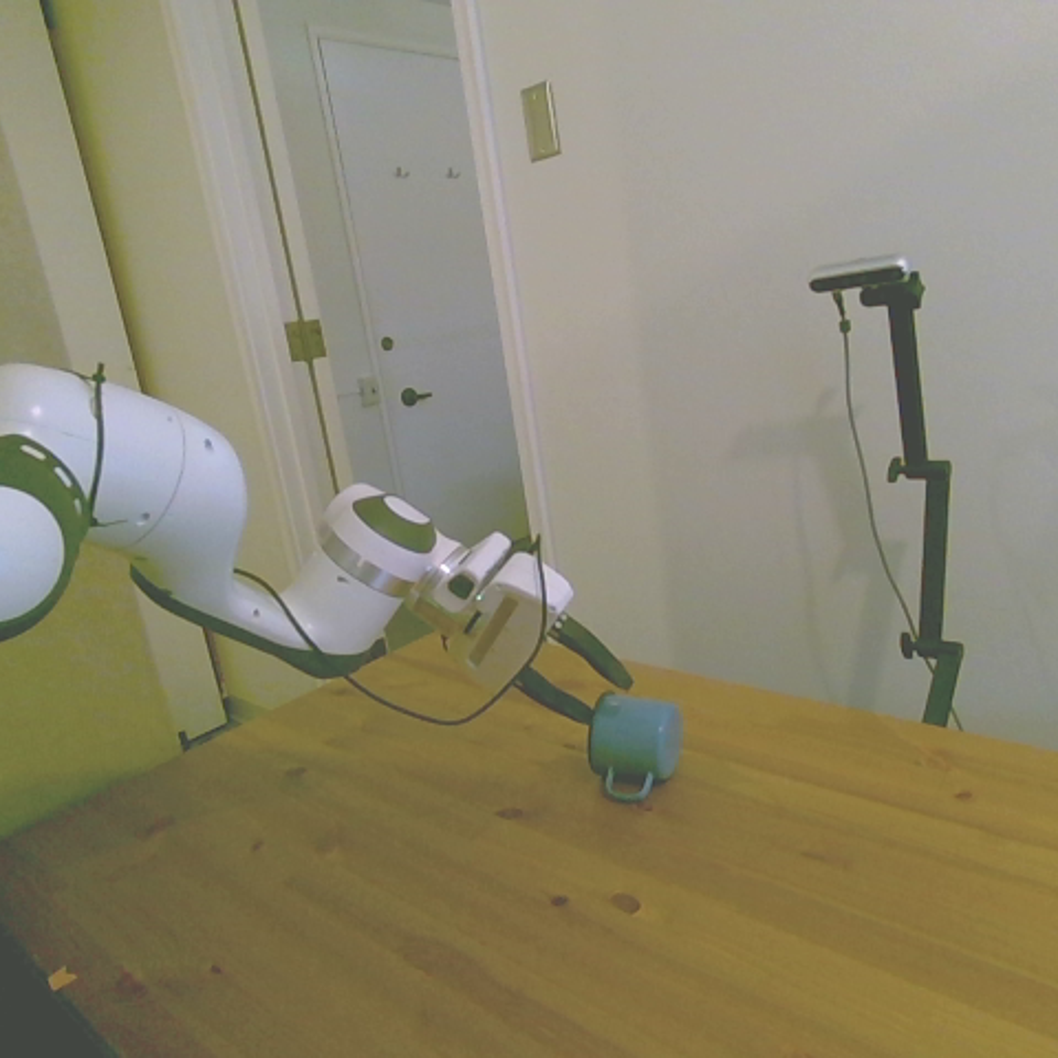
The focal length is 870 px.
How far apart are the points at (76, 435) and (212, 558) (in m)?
0.141
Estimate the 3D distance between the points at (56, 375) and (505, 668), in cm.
51.8
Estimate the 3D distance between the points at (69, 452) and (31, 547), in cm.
9.8
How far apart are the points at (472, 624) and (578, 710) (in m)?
0.154
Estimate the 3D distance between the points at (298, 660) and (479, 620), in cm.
18.3
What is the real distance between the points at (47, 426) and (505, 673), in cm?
52.2
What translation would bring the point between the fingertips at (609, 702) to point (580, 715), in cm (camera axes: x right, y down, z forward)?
-3.0, 1.9, 2.4
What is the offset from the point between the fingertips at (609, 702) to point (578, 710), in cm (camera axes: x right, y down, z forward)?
-3.2, 1.5, 2.6
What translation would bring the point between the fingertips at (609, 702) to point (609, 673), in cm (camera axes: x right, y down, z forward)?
-0.1, -3.7, -4.2
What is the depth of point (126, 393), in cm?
57.4
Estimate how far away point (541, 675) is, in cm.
93.9
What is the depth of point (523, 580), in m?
0.829
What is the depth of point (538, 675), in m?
0.938
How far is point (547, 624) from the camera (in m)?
0.851
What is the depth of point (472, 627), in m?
0.883
